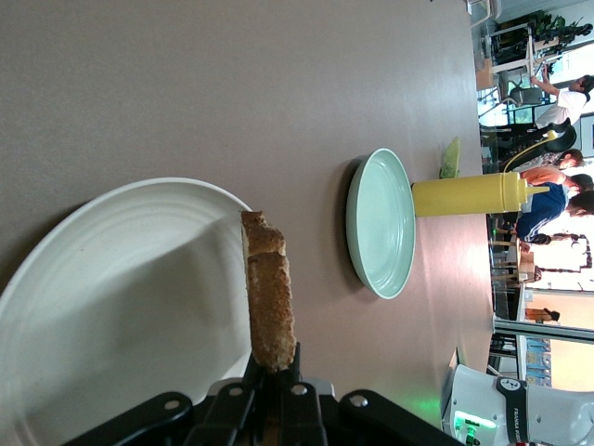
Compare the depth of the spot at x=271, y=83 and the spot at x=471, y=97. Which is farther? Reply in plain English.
Of the spot at x=271, y=83 and the spot at x=471, y=97, the one farther from the camera is the spot at x=471, y=97.
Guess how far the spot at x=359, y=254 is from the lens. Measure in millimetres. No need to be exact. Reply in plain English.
The spot at x=359, y=254 has a depth from the camera of 408 mm.
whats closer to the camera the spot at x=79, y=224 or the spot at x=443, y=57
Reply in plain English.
Comparing the spot at x=79, y=224 with the spot at x=443, y=57, the nearer to the camera is the spot at x=79, y=224.
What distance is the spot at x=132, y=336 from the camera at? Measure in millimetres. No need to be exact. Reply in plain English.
In this image, the depth of the spot at x=132, y=336 is roughly 202 mm.
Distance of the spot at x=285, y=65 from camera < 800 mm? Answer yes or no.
Yes.
